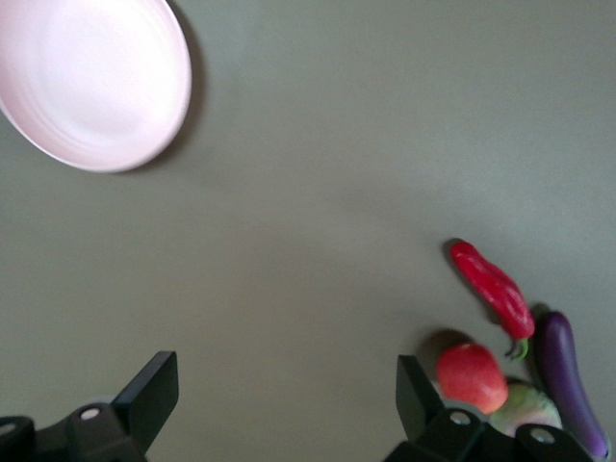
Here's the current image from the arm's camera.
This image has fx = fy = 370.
The estimated depth of the surface at (195, 38) from the camera is 36.4 centimeters.
The estimated depth of the surface at (461, 372) from the camera is 40.1 centimeters.
Of the surface at (157, 40) and the surface at (435, 369), nearest the camera position is the surface at (157, 40).
The surface at (433, 60) sits 36.6 centimeters from the camera.
The actual distance between the surface at (157, 40) and the surface at (195, 38) is close to 3.7 centimeters.
